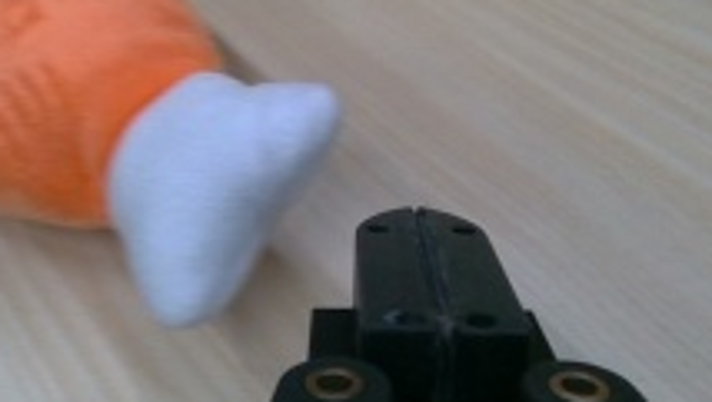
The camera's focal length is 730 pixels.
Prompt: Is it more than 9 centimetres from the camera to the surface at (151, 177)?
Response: Yes

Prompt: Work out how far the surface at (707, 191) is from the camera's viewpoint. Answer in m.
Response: 0.167 metres

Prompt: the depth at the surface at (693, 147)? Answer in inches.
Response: 6.8 inches

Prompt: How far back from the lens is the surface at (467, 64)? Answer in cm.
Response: 19.3 centimetres

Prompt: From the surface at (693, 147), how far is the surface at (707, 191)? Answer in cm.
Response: 1.2 centimetres

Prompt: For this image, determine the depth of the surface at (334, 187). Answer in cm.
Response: 17.5 centimetres

